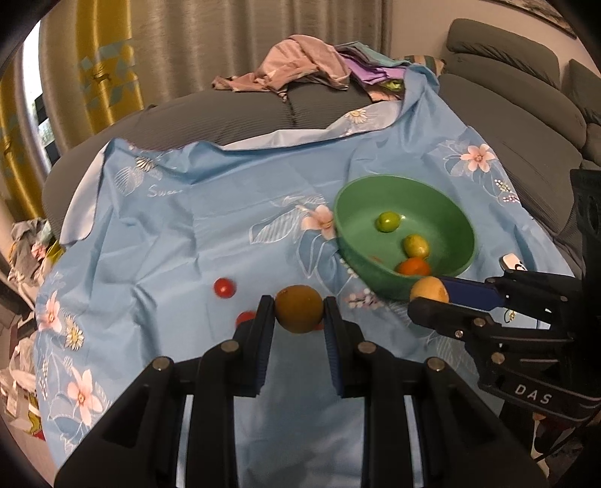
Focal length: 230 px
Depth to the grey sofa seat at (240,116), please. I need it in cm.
50.6
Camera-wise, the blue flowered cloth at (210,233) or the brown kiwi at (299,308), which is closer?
brown kiwi
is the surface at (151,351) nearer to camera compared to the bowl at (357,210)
yep
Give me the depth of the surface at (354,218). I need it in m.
0.359
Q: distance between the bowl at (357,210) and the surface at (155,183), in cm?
46.4
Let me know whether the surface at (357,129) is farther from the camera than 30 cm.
yep
